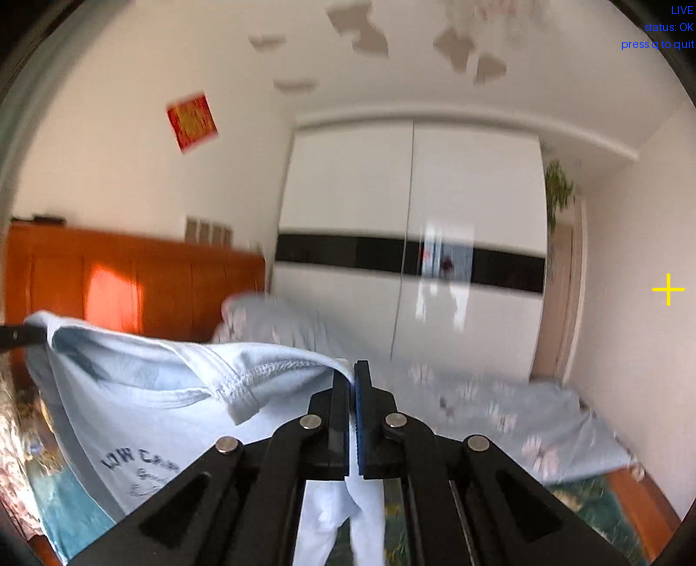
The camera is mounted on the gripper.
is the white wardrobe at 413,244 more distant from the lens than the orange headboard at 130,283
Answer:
Yes
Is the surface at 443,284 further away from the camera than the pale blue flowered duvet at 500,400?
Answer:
Yes
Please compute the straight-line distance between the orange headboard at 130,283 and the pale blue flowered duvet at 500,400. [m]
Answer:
1.79
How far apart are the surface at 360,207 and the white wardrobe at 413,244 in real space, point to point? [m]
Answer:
0.49
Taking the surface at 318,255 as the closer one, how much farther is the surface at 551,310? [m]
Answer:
0.52
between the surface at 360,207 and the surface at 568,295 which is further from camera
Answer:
surface at 568,295
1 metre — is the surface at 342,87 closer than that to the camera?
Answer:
No
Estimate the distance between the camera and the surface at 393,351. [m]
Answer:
1.86
